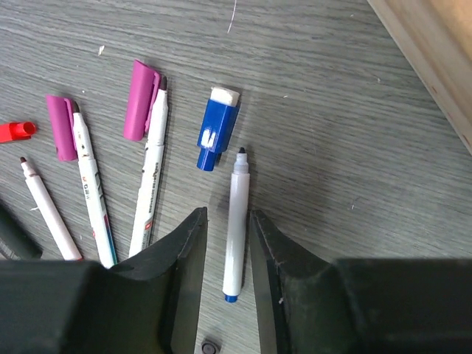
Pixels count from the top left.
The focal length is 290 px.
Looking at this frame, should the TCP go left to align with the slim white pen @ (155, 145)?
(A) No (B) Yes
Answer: (B)
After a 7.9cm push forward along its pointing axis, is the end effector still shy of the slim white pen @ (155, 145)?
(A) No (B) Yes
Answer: (A)
